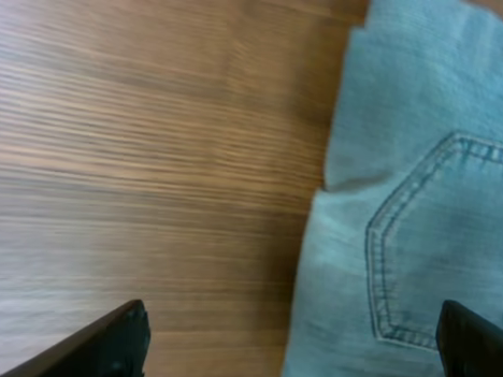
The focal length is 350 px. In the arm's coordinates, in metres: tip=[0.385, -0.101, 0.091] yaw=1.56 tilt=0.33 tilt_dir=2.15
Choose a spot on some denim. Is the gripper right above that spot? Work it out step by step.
Denim: pixel (475, 203)
Where the gripper would land: (242, 206)
Error right in the image ≈ 0.143 m
Error up in the image ≈ -0.004 m
Image right, in the arm's axes = (cos(yaw), sin(yaw)) = (cos(1.56), sin(1.56)) = (0.011, 1.000)
Image up, in the arm's axes = (-sin(yaw), cos(yaw)) = (-1.000, 0.011)
Move = error right · image right + error up · image up = 0.143 · (0.011, 1.000) + (-0.004) · (-1.000, 0.011) = (0.006, 0.143) m
New position = tip + move = (0.385, -0.101) + (0.006, 0.143) = (0.391, 0.042) m
Length of the move = √(0.006² + 0.143²) = 0.143 m
Lined up (within 0.02 m)? 0.143 ≥ 0.02, so no
